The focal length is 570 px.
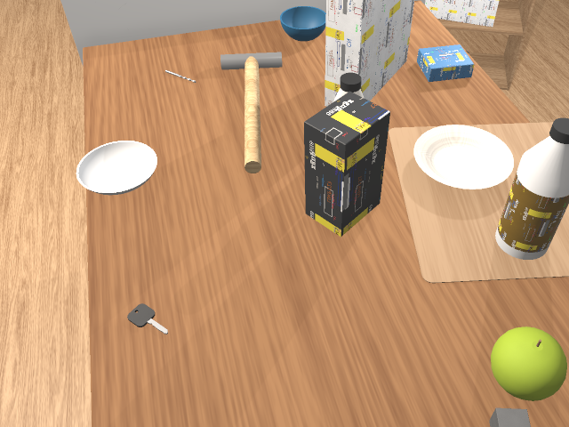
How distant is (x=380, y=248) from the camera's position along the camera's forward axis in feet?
2.44

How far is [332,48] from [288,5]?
0.33 metres

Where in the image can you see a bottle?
(540, 193)

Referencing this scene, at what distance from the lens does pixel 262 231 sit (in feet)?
2.54

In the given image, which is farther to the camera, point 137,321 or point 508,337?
point 137,321

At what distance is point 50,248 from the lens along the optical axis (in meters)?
1.63

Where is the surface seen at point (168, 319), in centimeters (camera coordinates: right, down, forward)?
(-13.7, 12.5, 68.3)

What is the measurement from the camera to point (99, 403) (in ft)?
2.02

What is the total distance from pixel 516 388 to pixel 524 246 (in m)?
0.21

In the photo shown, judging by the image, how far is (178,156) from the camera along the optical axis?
2.912ft

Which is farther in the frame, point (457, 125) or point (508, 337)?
point (457, 125)

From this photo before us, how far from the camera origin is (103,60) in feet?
3.56

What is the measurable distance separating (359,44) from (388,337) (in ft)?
1.44

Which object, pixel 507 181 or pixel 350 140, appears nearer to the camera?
pixel 350 140

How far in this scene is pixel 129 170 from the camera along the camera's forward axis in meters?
0.86

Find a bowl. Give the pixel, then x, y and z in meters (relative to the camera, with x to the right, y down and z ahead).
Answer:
(303, 20), at (0.039, -0.385, 1.140)

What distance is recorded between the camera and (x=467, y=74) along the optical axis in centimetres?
100.3

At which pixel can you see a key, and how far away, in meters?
(144, 318), 0.682 meters

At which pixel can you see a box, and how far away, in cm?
(344, 161), 66.3 cm

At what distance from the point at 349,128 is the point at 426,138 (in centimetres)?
24.8

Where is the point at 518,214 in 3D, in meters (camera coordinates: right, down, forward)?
(0.285, 0.002, 0.678)
